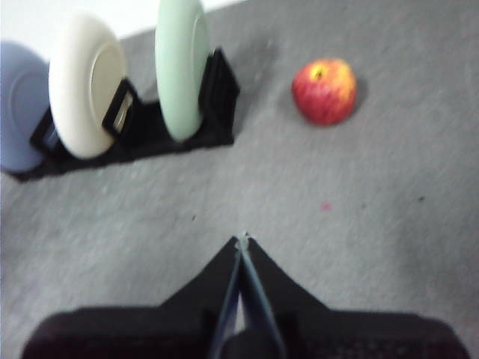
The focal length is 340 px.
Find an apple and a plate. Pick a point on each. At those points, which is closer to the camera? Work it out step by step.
Apple: at (323, 87), depth: about 37.5 cm
Plate: at (88, 61), depth: about 41.5 cm
Depths: 37.5 < 41.5
Closer to the camera: apple
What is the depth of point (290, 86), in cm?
48.7
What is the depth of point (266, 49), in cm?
55.9
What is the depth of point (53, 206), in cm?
51.9
